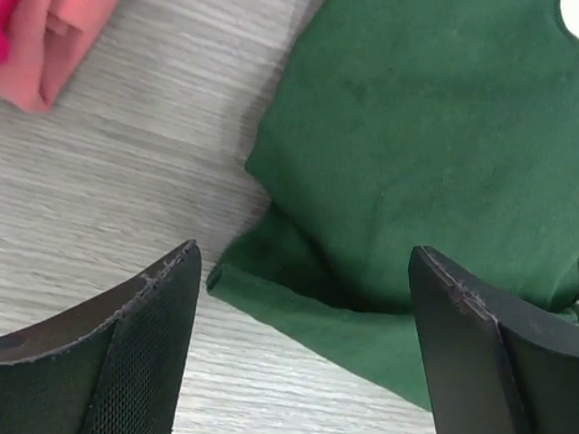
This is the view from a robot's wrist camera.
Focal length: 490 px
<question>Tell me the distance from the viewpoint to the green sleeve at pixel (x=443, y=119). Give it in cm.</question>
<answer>around 19.0 cm</answer>
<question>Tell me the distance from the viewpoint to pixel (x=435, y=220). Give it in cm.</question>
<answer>around 18.8 cm</answer>
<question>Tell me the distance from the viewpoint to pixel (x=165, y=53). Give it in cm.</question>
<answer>around 17.7 cm</answer>
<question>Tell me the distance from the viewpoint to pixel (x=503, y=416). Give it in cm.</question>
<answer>around 7.8 cm</answer>
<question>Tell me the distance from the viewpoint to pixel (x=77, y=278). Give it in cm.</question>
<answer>around 17.9 cm</answer>
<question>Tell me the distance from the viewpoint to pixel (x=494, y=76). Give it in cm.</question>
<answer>around 19.3 cm</answer>
